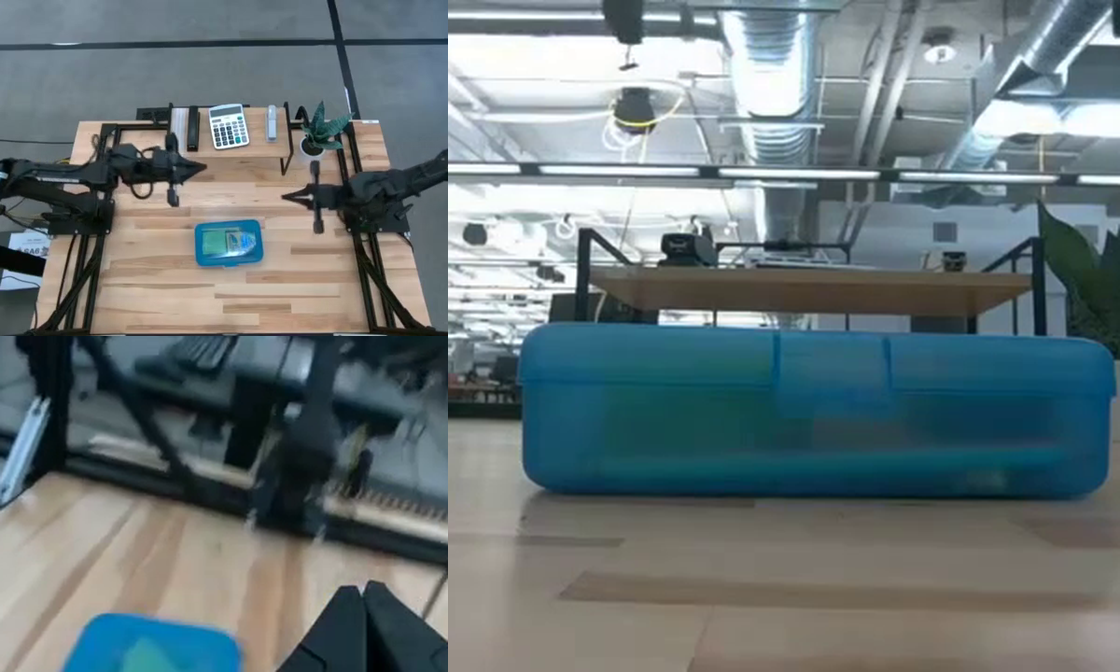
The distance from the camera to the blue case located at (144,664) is 17.5 inches.
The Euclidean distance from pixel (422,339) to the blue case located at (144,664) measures 14.0 inches.
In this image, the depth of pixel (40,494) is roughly 28.0 inches.
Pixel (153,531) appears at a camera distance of 27.0 inches.
